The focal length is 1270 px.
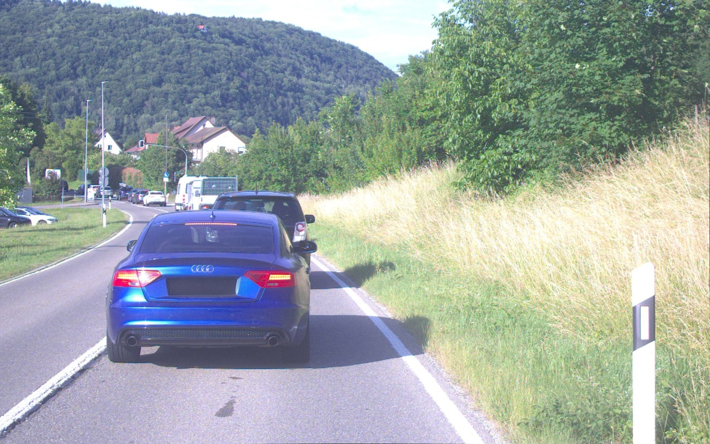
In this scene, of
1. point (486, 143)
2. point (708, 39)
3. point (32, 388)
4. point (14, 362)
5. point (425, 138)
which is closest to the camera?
point (32, 388)

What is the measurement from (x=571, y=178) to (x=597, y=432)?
825 inches

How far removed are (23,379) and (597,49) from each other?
19.7 m

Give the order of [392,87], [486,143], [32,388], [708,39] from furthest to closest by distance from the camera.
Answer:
[392,87], [486,143], [708,39], [32,388]

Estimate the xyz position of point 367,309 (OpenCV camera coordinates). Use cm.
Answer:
(20, 124, 1729)

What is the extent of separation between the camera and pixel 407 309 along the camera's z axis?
1644 cm

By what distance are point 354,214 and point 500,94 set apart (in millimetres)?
14054

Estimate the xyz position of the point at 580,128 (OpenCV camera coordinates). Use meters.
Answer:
(4.98, -1.95, 27.79)

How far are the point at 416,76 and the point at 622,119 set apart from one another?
1680 inches

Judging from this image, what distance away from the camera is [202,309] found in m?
10.5

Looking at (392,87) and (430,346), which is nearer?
(430,346)

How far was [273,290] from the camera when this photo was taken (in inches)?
416

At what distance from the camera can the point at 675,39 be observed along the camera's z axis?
26826 mm

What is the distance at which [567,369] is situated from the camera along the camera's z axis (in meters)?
9.39

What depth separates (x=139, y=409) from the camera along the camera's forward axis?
9.09m

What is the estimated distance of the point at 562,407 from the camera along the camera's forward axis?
840 centimetres

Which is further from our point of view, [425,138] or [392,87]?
[392,87]

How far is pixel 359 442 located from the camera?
8018mm

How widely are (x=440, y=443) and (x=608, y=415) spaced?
3.58ft

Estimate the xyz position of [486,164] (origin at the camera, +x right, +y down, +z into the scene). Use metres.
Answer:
(3.76, -1.50, 35.69)

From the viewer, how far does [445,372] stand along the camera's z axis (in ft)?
36.6

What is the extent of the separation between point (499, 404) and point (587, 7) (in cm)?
1919

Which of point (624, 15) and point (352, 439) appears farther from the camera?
point (624, 15)
